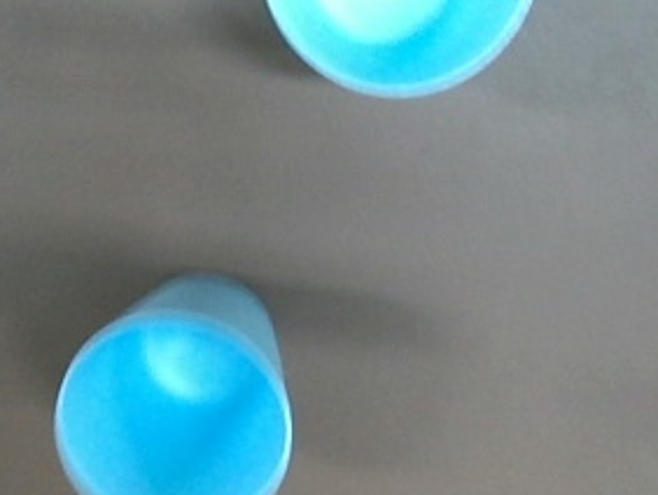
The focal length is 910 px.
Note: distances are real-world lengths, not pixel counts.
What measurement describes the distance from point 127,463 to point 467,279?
5.86 inches

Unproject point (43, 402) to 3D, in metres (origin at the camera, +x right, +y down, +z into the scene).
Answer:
(-0.121, 0.066, 0.373)

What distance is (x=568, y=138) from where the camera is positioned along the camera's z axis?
34.7cm

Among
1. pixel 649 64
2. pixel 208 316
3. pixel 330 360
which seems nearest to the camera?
pixel 208 316

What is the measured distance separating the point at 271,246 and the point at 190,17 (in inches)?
3.65

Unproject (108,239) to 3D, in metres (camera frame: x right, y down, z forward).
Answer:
(-0.089, -0.003, 0.357)

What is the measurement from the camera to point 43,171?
35.0cm

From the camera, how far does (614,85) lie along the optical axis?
1.124 ft

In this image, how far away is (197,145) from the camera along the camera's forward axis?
348mm

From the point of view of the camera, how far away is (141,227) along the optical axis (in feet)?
1.17

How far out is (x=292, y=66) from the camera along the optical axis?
1.118ft

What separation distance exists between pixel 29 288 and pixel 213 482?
0.11 meters

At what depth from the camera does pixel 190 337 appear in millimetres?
366

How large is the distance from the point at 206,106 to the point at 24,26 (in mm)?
75

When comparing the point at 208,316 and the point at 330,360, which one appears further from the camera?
the point at 330,360

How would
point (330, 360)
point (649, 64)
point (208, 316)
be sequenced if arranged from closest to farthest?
point (208, 316) → point (649, 64) → point (330, 360)

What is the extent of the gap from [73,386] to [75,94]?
0.11 m

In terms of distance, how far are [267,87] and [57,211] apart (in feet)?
0.32

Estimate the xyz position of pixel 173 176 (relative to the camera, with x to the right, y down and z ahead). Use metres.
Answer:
(-0.061, -0.028, 0.351)

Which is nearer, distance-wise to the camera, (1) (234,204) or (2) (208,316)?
(2) (208,316)

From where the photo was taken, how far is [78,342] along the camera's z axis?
0.37 metres

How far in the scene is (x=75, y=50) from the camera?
0.34 metres

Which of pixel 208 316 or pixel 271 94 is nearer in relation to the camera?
pixel 208 316
